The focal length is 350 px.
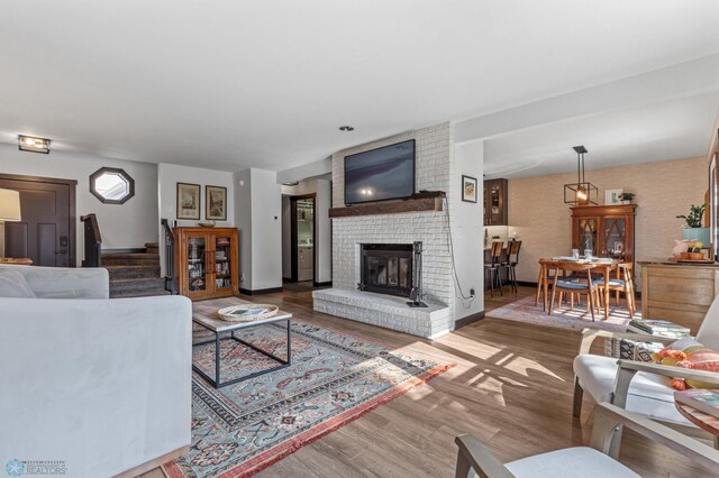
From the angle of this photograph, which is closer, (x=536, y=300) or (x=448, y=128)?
(x=448, y=128)

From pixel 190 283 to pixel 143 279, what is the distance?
75 cm

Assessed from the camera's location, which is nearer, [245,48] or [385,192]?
[245,48]

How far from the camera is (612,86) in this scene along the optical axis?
9.38ft

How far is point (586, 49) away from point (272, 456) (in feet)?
10.4

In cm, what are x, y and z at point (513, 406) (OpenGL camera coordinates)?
(98, -106, -220)

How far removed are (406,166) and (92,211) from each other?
511 cm

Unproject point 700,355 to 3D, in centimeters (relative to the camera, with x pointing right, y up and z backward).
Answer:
(149, -51, -151)

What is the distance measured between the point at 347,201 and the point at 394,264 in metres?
1.18

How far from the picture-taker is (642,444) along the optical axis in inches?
71.0

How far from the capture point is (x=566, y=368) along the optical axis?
281cm

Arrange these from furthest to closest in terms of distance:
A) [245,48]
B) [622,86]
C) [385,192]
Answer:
[385,192] → [622,86] → [245,48]

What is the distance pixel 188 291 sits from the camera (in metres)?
5.87

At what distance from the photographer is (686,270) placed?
3.11 meters

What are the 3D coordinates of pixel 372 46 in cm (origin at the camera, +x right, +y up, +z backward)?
(9, 130, -233)

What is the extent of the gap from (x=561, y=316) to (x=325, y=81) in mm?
4093

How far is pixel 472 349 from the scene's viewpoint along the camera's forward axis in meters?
3.30

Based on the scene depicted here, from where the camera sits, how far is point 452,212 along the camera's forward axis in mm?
3924

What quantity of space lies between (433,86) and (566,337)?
2904 millimetres

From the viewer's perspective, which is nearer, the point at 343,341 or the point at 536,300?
the point at 343,341

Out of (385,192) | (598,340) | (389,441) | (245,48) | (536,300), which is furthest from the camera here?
(536,300)

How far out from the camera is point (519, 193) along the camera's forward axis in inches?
295

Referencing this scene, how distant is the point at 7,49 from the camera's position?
234cm
